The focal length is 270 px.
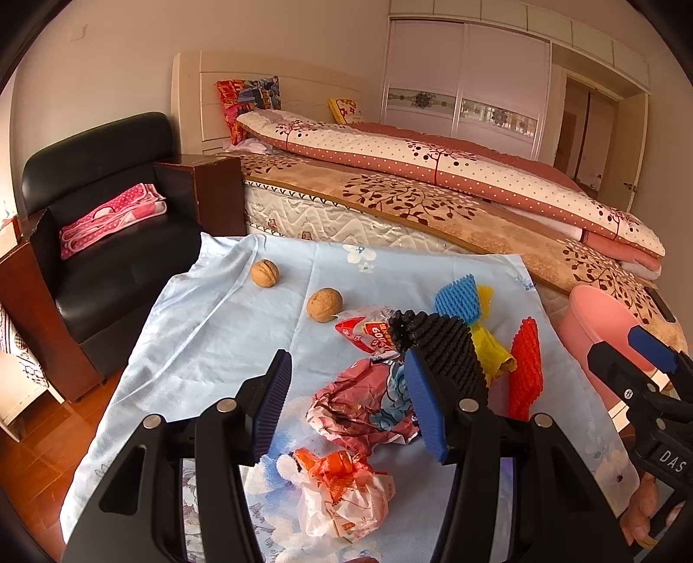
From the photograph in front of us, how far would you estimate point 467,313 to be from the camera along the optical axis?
0.826 feet

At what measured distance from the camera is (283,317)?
0.28 m

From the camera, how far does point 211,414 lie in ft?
0.22

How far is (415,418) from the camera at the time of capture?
17.6 cm

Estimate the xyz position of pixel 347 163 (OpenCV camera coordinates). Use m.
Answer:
(0.002, -0.430, 0.876)

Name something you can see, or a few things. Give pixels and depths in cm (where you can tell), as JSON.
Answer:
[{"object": "orange-and-white plastic bag", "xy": [342, 494], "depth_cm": 10.9}, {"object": "wooden nightstand", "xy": [212, 195], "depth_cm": 74.0}, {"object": "black armchair", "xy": [100, 243]}, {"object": "bed", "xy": [412, 191], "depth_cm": 68.5}, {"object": "crumpled pink wrapper", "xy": [355, 407], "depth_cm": 17.4}, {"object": "red-white wrapper", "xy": [364, 329], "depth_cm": 18.3}]

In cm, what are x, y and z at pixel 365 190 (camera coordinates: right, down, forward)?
(5.0, -25.2, 67.9)

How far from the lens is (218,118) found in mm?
1065

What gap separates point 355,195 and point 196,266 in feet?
1.48

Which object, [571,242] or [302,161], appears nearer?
[571,242]

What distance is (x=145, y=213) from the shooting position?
28.35 inches

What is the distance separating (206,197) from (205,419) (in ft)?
2.74

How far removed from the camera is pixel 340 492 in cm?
11.0

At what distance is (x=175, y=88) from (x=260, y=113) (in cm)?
49.7

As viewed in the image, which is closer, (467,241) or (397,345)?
(397,345)

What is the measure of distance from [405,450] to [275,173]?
858 millimetres

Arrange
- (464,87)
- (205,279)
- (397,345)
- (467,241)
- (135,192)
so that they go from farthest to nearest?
(464,87)
(135,192)
(467,241)
(205,279)
(397,345)

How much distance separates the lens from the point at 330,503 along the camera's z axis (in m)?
0.10
